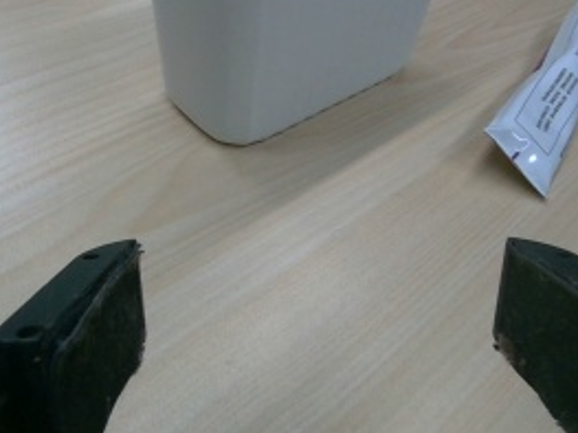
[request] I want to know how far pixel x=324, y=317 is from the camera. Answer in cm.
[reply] 18.2 cm.
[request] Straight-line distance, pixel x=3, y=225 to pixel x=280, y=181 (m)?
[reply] 0.119 m.
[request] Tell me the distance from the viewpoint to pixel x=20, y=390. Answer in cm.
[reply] 6.1 cm.
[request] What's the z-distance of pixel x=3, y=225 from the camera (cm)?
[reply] 19.2 cm.
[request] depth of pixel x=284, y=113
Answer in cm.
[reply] 23.3 cm.
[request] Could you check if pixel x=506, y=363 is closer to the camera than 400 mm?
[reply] Yep.
